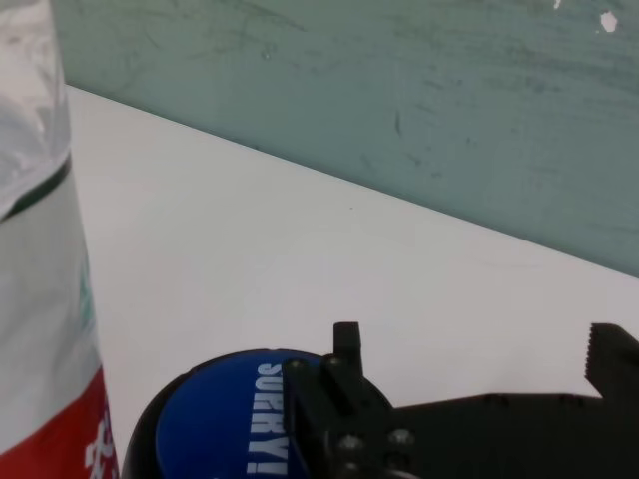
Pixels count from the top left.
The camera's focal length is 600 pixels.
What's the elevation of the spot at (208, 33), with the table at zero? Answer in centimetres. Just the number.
7.5
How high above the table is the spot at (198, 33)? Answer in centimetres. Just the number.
7.3
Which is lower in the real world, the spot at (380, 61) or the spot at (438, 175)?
spot at (438, 175)
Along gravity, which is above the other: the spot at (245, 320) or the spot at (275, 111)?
spot at (275, 111)
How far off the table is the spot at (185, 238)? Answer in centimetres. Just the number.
0.0
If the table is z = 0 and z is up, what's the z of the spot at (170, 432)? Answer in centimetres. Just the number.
3.7
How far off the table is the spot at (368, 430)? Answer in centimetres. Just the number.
8.3
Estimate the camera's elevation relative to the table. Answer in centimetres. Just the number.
16.7
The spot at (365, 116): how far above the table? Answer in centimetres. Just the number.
4.6
